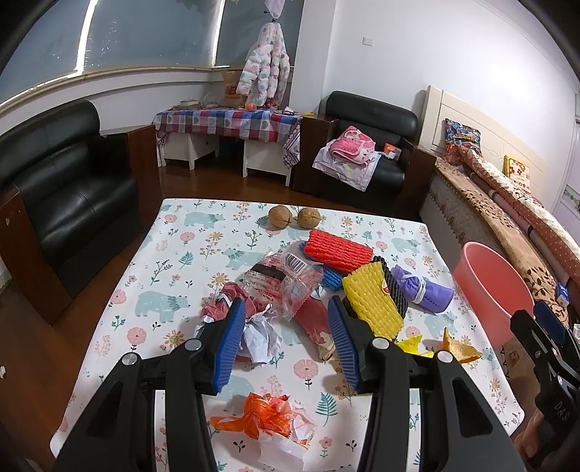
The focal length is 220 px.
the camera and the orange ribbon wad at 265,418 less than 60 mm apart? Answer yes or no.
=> no
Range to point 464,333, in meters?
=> about 0.224 m
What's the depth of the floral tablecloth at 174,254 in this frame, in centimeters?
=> about 28.1 cm
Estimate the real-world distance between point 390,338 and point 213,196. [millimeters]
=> about 1470 mm
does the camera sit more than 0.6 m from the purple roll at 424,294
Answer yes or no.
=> no
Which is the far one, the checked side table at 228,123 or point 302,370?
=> the checked side table at 228,123
